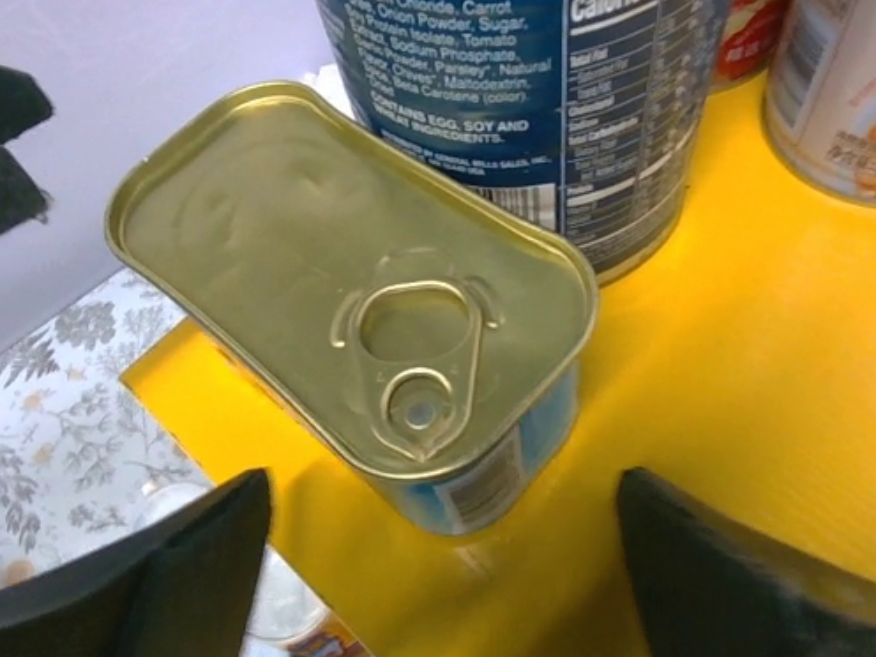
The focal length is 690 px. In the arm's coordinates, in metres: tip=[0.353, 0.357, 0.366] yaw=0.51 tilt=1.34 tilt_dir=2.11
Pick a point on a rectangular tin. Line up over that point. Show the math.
Rectangular tin: at (414, 318)
Spot straight below the gripper: (446, 482)
Gap right in the picture ≈ 0.001 m
Gap up in the picture ≈ 0.016 m
Picture right, in the arm's axes = (cos(yaw), sin(yaw)) = (cos(0.51), sin(0.51)) = (0.873, 0.488)
Picture up, in the arm's axes = (-sin(yaw), cos(yaw)) = (-0.488, 0.873)
Move = gap right × picture right + gap up × picture up = 0.001 × (0.873, 0.488) + 0.016 × (-0.488, 0.873) = (-0.007, 0.014) m
Target = tip + move = (0.353, 0.357) + (-0.007, 0.014) = (0.346, 0.371) m
Distance to move = √((-0.007)² + 0.014²) = 0.016 m
Lined up before the move (within 0.02 m)? 0.016 < 0.02, so yes
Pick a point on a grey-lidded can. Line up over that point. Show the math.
Grey-lidded can: at (546, 83)
Spot straight below the gripper: (446, 482)
Gap right in the picture ≈ 0.026 m
Gap up in the picture ≈ 0.047 m
Picture right, in the arm's axes = (cos(yaw), sin(yaw)) = (cos(0.51), sin(0.51)) = (0.873, 0.488)
Picture up, in the arm's axes = (-sin(yaw), cos(yaw)) = (-0.488, 0.873)
Move = gap right × picture right + gap up × picture up = 0.026 × (0.873, 0.488) + 0.047 × (-0.488, 0.873) = (0.000, 0.054) m
Target = tip + move = (0.353, 0.357) + (0.000, 0.054) = (0.353, 0.411) m
Distance to move = √(0.000² + 0.054²) = 0.054 m
Lined up before the move (within 0.02 m)? 0.054 ≥ 0.02, so no
